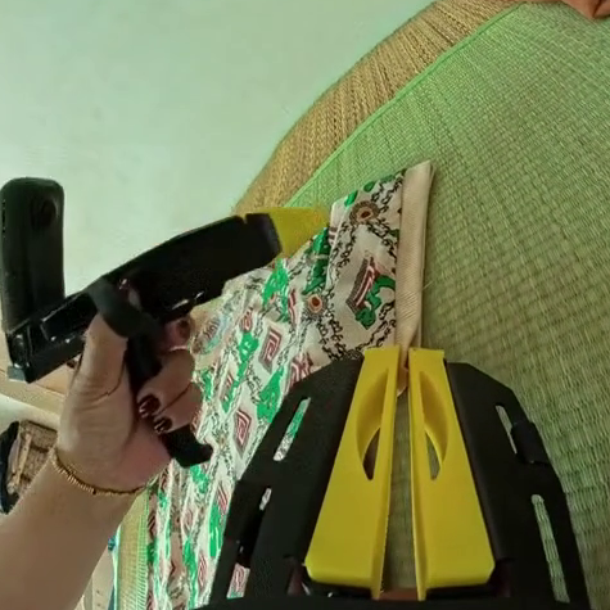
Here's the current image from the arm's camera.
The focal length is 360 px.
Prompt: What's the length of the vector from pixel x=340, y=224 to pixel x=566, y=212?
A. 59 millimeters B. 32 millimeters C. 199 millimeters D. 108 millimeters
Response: C

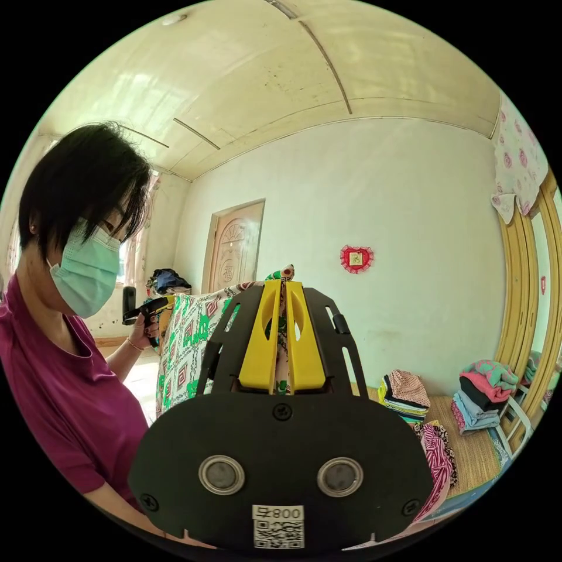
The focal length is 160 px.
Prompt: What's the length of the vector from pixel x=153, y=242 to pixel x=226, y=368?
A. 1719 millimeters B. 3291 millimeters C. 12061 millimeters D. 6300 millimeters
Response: B

